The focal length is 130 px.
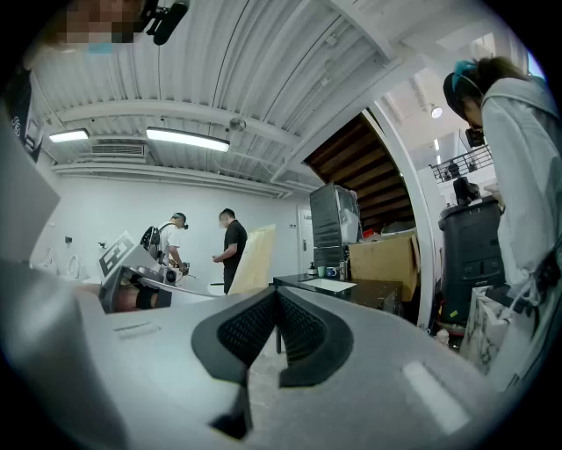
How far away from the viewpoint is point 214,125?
1580 mm

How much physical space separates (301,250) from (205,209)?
8.322 ft

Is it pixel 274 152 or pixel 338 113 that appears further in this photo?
pixel 274 152

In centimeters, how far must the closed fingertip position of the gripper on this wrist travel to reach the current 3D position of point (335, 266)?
162.0

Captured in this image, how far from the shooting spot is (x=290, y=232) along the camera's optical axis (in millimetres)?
3453

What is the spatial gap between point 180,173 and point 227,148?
3.997ft

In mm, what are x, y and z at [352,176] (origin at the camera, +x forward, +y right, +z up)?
(2175, 1317, 837)

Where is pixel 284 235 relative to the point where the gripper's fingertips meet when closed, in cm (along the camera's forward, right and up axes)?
(325.0, 10.7, -27.4)

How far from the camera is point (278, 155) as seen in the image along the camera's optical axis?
7.828ft

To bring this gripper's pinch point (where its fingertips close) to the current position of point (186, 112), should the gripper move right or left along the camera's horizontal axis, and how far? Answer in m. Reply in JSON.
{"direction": "left", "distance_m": 1.135}

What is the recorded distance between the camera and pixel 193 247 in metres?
2.335

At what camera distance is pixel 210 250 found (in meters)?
2.473

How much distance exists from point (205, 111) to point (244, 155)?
2.881ft

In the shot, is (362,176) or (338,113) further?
(362,176)

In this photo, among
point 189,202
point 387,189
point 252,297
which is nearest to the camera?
point 252,297

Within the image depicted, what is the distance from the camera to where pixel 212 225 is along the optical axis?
259.1cm

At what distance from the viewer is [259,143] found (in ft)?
6.801

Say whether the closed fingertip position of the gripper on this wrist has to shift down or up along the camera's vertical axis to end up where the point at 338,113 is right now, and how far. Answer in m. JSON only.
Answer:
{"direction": "up", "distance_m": 1.353}

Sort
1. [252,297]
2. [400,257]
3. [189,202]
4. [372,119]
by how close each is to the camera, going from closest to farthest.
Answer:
[252,297]
[400,257]
[372,119]
[189,202]

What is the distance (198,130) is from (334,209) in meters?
2.300

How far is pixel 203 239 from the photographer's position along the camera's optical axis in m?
2.448

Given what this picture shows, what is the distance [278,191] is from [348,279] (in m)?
2.564

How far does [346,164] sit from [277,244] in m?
2.274

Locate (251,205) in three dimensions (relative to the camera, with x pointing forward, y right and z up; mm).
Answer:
(3085, -674, 403)

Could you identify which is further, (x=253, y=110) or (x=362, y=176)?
(x=362, y=176)

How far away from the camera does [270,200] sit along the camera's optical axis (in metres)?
3.361

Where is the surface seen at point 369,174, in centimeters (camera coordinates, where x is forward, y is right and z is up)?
(194.1, 151.1, 81.1)
